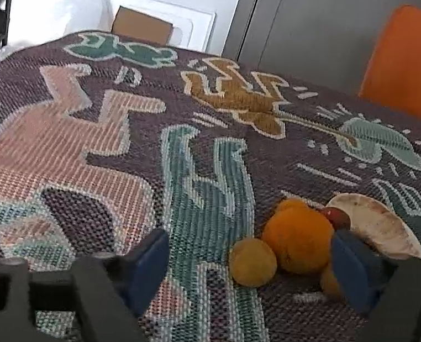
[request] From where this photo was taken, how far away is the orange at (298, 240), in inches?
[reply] About 8.9 in.
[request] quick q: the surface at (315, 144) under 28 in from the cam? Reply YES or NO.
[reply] YES
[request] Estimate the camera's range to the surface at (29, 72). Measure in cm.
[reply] Somewhere near 35.7 cm.
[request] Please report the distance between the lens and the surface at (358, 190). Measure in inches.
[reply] 13.1 in, roughly.
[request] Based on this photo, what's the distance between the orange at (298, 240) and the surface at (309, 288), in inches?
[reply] Close to 1.3 in.
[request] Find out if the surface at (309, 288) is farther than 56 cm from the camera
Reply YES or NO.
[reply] NO
